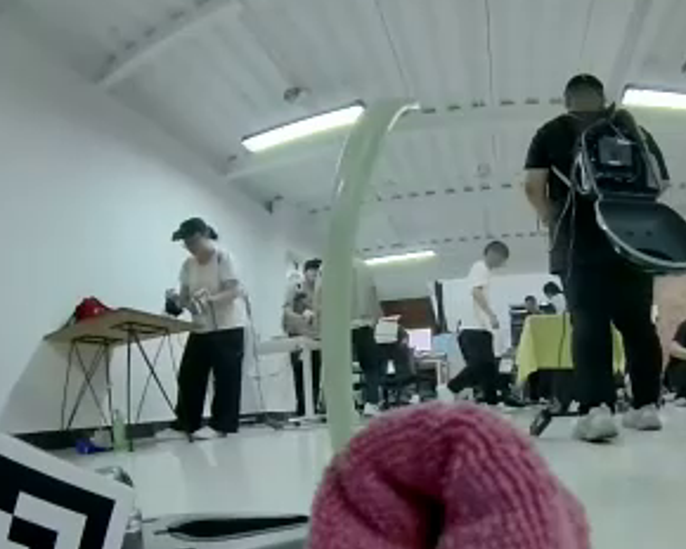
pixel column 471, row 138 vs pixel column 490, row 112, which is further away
Pixel column 471, row 138

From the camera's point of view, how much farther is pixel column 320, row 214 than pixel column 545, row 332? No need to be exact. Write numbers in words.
Three hundred sixty-one centimetres

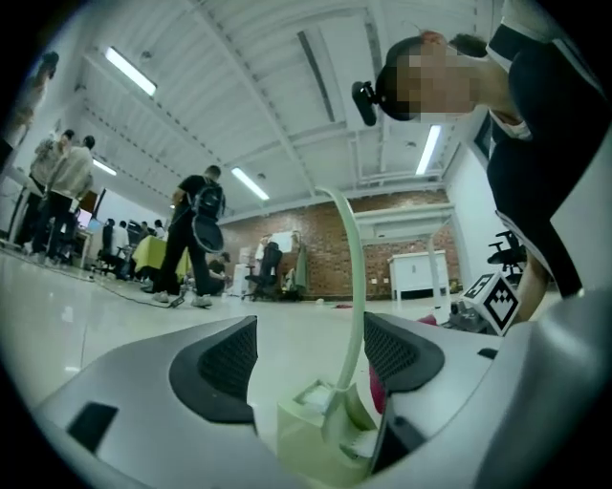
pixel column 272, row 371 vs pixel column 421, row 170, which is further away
Pixel column 421, row 170

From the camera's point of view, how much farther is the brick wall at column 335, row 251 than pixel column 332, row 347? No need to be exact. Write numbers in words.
Two hundred seventy-four centimetres

